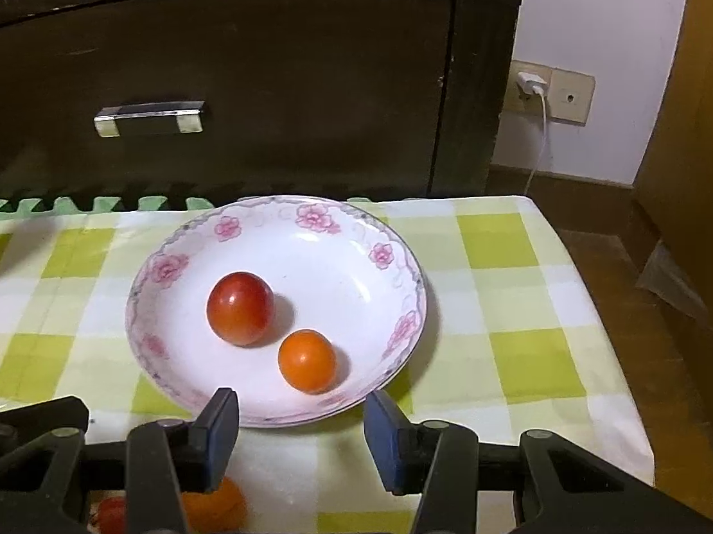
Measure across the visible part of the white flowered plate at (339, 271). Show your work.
Physical span ≈ 18.1 cm
Edges: (127, 332), (424, 290)
Apparent span = √((424 − 127)² + (332 − 290)²) = 300 px
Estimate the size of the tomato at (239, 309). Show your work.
Physical span ≈ 4.2 cm
Edges: (226, 341), (254, 275)
Apparent span = √((254 − 226)² + (341 − 275)²) = 72 px
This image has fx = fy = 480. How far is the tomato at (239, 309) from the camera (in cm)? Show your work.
Distance = focal length × physical span ÷ apparent span = 480 × 4.2 ÷ 72 = 28.0 cm
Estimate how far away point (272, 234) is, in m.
0.351
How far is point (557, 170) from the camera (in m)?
0.776
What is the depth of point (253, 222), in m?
0.351
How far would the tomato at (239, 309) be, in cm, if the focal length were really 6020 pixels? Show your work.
Distance = focal length × physical span ÷ apparent span = 6020 × 4.2 ÷ 72 = 351.2 cm
